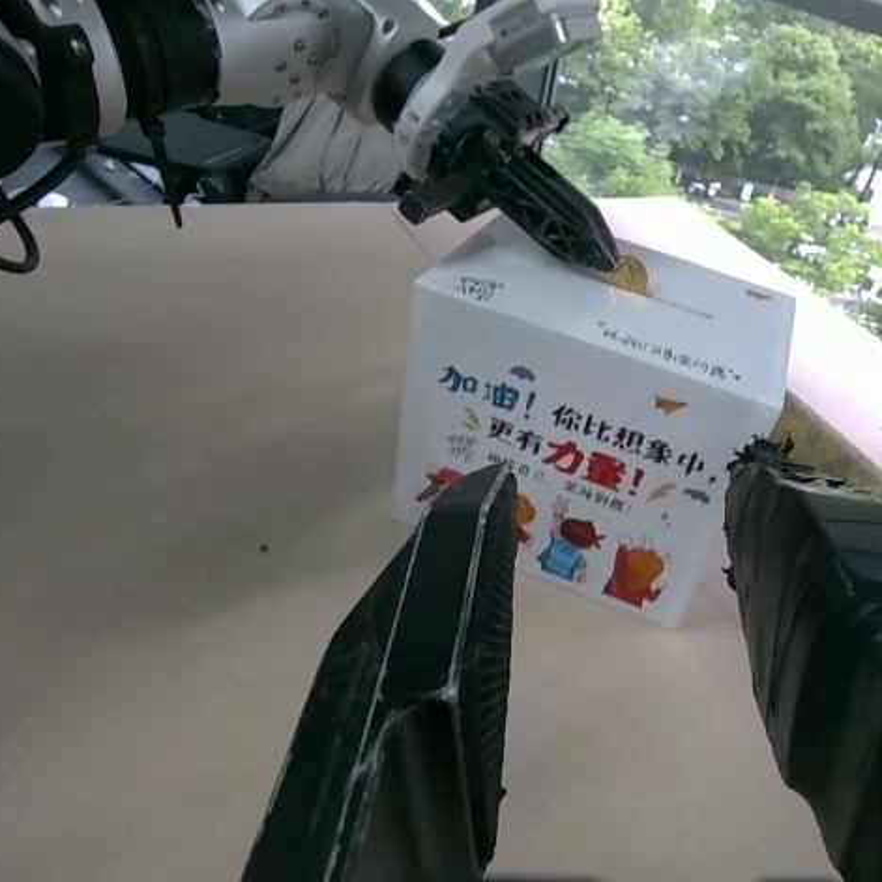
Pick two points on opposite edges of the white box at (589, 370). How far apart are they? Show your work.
Physical size ≈ 17.8 cm
Opposite edges: (522, 569), (632, 244)
Size in the image = √((632 − 522)² + (569 − 244)²) = 343 px
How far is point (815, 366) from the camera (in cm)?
58.1
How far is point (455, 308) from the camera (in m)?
0.321
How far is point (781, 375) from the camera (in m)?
0.314
